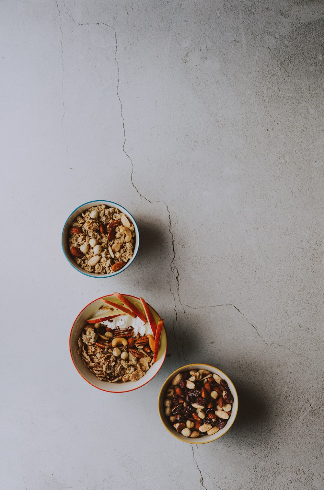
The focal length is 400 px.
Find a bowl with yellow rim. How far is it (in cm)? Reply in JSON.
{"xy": [205, 435], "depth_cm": 61.6}
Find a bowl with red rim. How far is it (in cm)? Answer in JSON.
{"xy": [107, 318], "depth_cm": 64.3}
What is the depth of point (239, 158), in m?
0.72
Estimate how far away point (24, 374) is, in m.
0.70
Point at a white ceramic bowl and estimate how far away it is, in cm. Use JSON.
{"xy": [88, 374], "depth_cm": 62.9}
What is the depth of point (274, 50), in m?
0.72
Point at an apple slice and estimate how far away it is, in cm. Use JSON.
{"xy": [157, 339], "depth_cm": 61.2}
